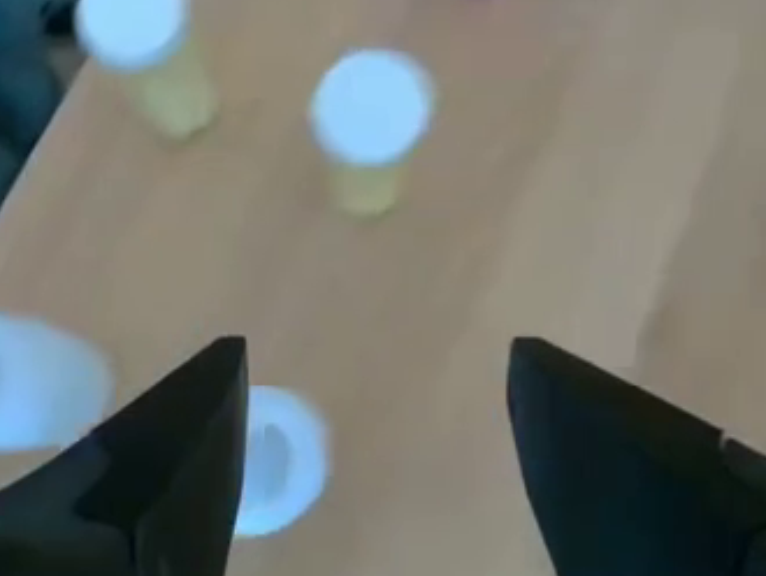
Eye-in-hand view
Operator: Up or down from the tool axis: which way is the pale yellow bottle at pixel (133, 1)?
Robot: up
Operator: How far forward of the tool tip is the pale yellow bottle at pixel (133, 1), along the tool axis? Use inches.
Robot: 3.8 in
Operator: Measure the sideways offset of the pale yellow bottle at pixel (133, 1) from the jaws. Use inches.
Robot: 2.0 in to the left
